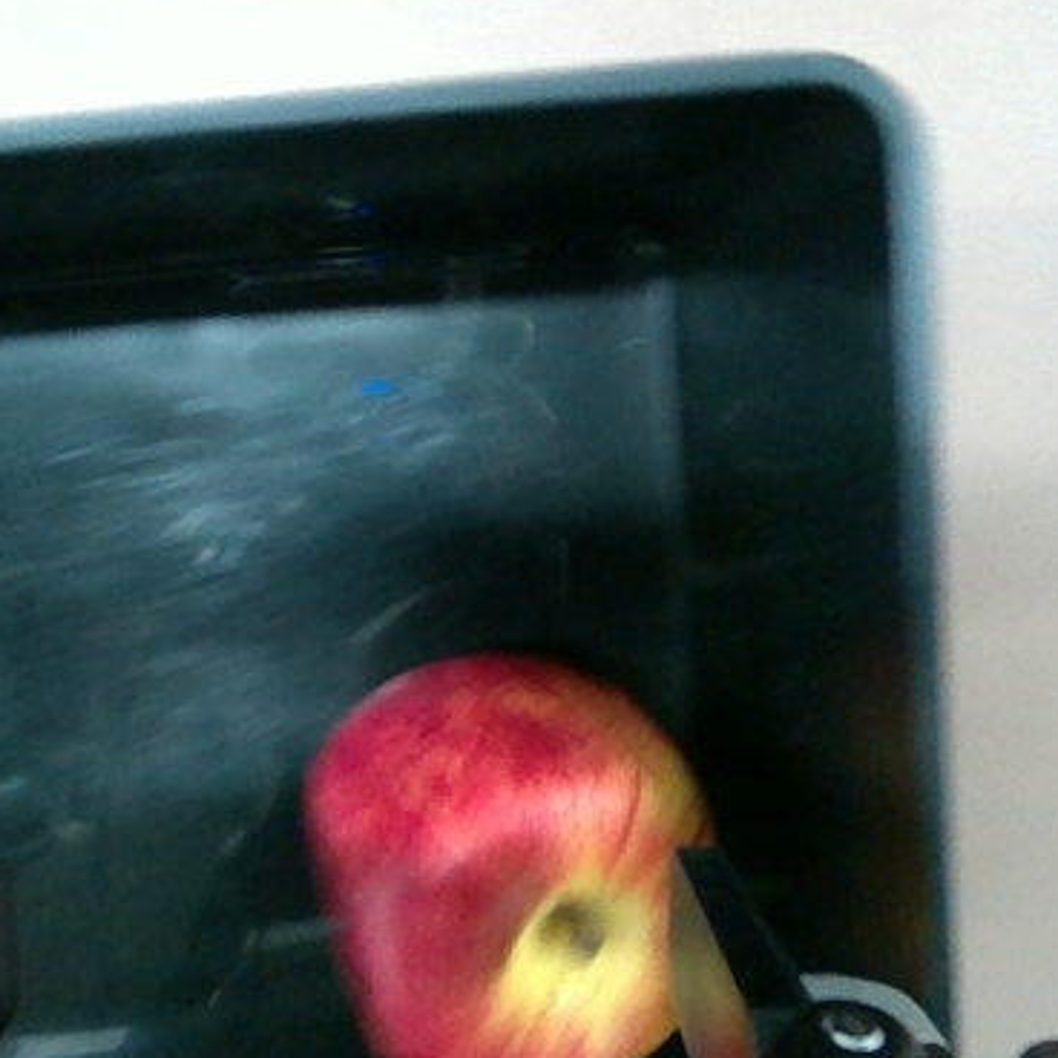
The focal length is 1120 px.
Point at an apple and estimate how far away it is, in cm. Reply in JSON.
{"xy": [501, 809], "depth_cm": 18.1}
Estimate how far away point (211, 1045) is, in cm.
24.7
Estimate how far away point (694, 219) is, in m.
0.213
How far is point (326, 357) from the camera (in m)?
0.231
